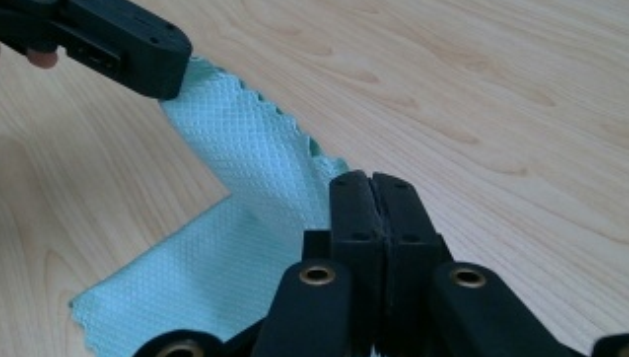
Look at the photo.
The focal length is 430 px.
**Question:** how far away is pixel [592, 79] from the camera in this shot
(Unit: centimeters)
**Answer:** 26.8 cm

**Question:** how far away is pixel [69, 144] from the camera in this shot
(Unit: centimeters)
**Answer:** 29.7 cm

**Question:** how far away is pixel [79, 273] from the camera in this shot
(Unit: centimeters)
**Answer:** 22.6 cm

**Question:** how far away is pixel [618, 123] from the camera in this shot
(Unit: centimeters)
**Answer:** 24.1 cm

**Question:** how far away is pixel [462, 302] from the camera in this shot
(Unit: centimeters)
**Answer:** 6.2 cm

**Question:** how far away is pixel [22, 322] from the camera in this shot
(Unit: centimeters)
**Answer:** 21.1 cm

